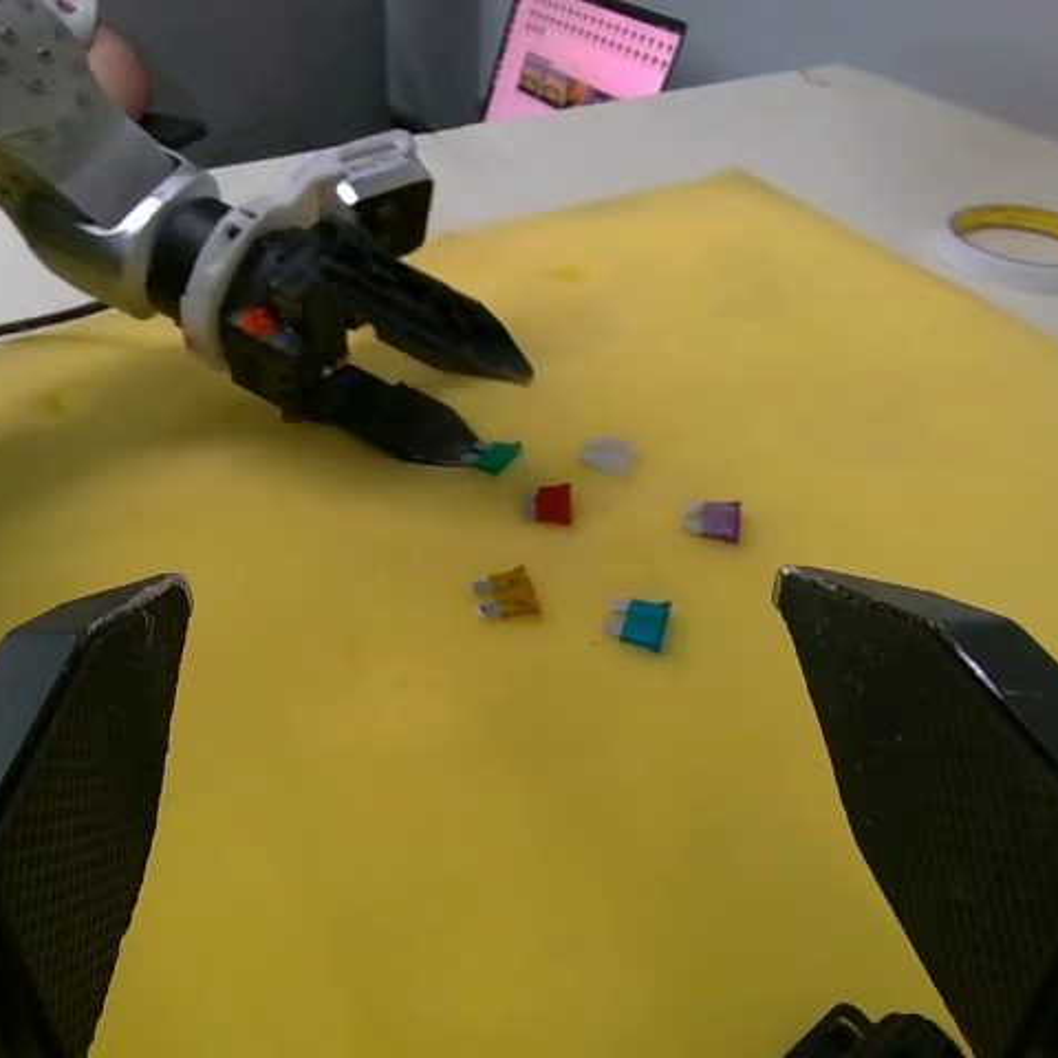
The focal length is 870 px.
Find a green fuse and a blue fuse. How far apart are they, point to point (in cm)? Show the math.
Green fuse: pixel (492, 457), depth ~ 33.0 cm
Blue fuse: pixel (640, 622), depth ~ 26.6 cm
Difference in the image plane ~ 6.8 cm
Depth difference = 33.0 - 26.6 = 6.4 cm
Distance = sqrt(difference in the image plane**2 + depth difference**2) = sqrt(6.8**2 + 6.4**2) = 9.3 cm
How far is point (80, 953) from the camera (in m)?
0.070
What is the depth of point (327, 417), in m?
0.343
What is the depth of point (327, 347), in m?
0.315
